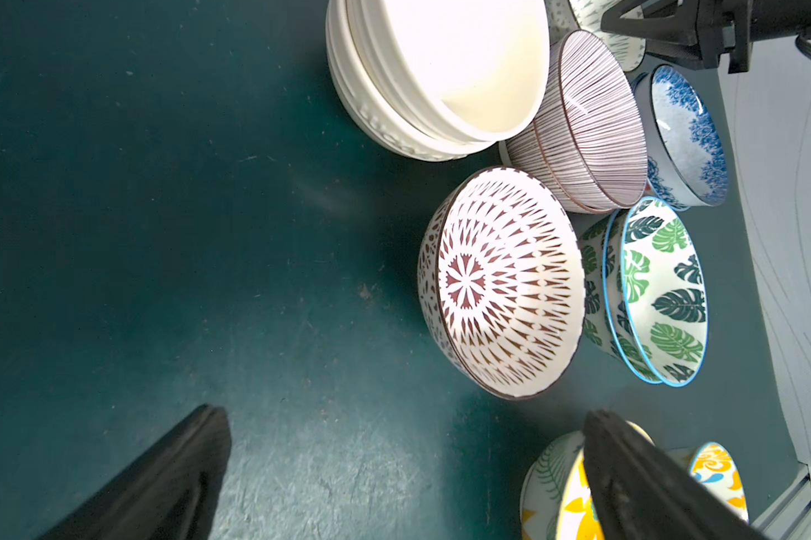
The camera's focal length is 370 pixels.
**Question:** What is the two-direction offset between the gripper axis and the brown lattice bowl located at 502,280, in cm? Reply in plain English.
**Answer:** Aligning the claw with the brown lattice bowl located at 502,280 in the gripper frame takes 6.1cm to the right and 5.1cm down.

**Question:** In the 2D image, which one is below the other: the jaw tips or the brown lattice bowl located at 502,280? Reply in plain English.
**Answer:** The jaw tips appear below the brown lattice bowl located at 502,280 in the 2D image.

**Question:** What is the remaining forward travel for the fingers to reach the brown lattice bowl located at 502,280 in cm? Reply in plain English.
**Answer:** The forward offset of the brown lattice bowl located at 502,280 from the gripper's fingertips along the approach axis is 13.3cm.

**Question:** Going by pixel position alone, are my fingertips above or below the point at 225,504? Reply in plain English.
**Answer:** In the frame, the fingertips are above the point at 225,504.

